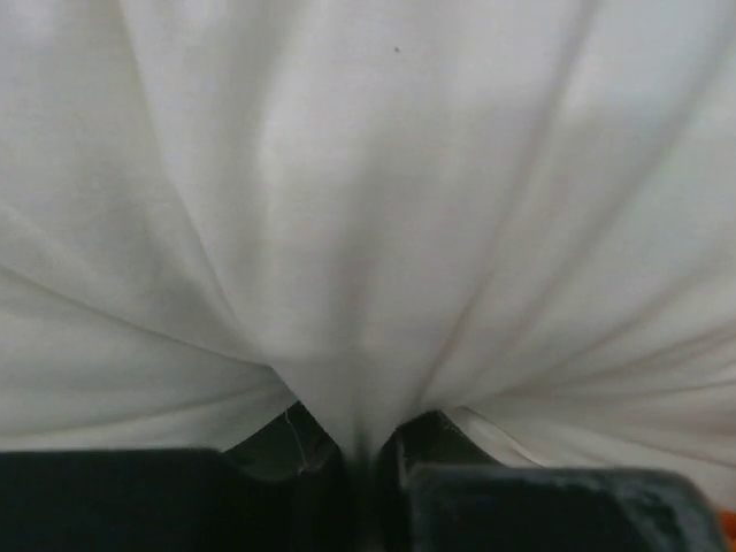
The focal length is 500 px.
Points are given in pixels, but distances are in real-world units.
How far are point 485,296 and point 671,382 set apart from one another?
0.054 meters

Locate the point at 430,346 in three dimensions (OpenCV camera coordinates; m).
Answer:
(0.014, 0.016, 0.108)

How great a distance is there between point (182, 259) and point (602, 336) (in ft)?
0.323

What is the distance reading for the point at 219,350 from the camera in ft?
0.389

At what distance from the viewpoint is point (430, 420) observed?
0.296 feet

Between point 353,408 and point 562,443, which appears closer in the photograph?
point 353,408

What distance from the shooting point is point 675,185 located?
0.110m

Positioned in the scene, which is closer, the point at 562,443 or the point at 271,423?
the point at 271,423

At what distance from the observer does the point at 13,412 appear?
121 millimetres

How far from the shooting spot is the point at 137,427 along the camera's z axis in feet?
0.398

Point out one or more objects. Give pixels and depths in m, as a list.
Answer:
- white pillow [389, 207]: 0.109 m

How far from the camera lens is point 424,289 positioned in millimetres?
109

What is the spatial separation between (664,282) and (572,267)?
0.022 metres

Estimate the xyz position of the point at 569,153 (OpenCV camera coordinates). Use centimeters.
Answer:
(4.6, -2.8, 11.0)

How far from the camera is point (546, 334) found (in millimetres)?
109

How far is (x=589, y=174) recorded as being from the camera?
0.109m

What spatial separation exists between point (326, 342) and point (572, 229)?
0.061 m
